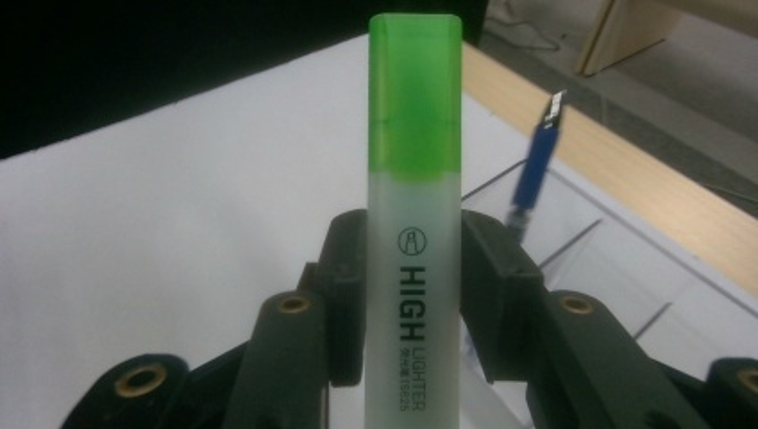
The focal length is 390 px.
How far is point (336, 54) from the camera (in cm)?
44.6
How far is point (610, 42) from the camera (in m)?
1.491
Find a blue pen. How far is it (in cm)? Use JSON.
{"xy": [547, 127], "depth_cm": 17.3}
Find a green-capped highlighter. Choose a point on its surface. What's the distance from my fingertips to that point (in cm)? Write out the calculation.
Where the fingertips would meet: pixel (409, 237), depth ≈ 11.2 cm
Green-capped highlighter: pixel (413, 58), depth ≈ 8.1 cm
Forward = object depth - fingertip depth = 8.1 - 11.2 = -3.1 cm
Right of the fingertips ≈ -0.1 cm
Down from the fingertips ≈ -3.9 cm
Straight-line distance = sqrt(forward^2 + right^2 + down^2) = sqrt((-3.1)^2 + (-0.1)^2 + (-3.9)^2) = 5.0 cm
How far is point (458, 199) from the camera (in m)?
0.082
